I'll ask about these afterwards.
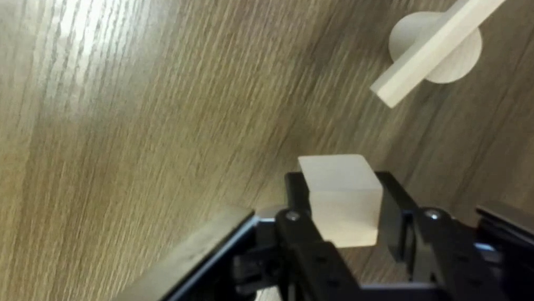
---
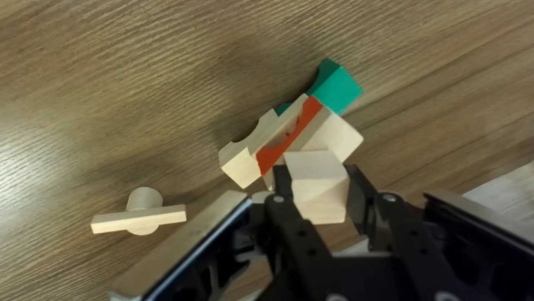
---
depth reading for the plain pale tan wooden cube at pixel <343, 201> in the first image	6 in
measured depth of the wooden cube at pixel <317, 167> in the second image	6 in
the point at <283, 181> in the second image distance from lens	6 in
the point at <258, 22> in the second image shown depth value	9 in
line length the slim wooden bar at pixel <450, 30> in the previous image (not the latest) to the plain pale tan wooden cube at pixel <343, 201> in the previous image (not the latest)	3 in
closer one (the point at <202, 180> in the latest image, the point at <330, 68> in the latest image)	The point at <330, 68> in the latest image
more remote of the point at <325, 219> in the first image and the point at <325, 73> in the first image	The point at <325, 73> in the first image
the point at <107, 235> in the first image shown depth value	9 in
